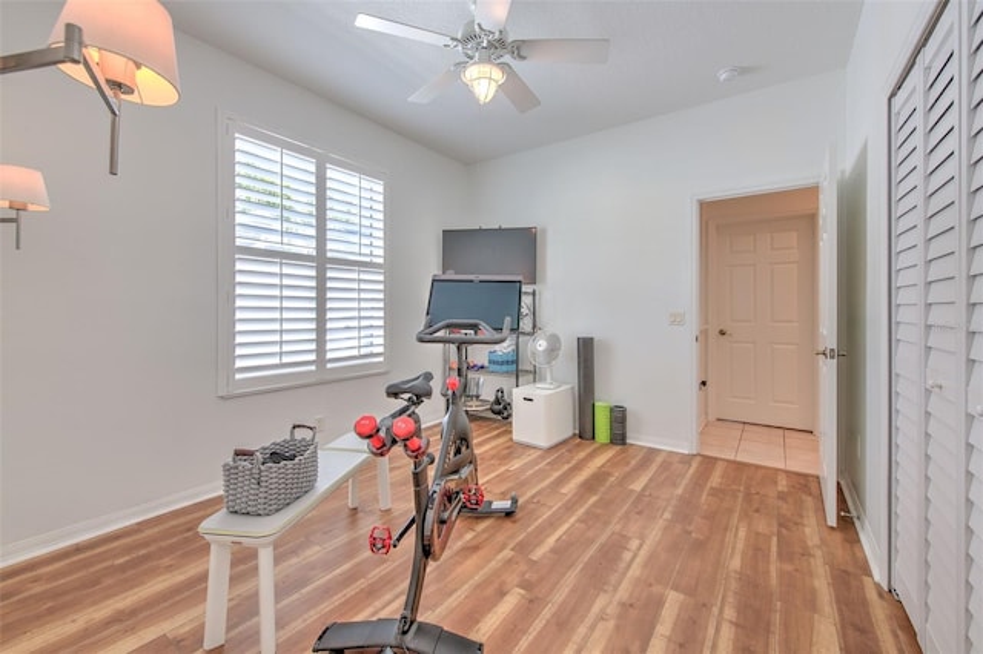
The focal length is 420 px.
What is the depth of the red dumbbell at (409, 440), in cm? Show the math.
Edge pixels: (399, 417), (420, 459)
True span ≈ 13.8 cm
Span in the image = sqrt((420 - 399)^2 + (459 - 417)^2) = 47 px
Distance from the camera = focal length * true span / span in the image = 420 * 13.8 / 47 = 123.3 cm
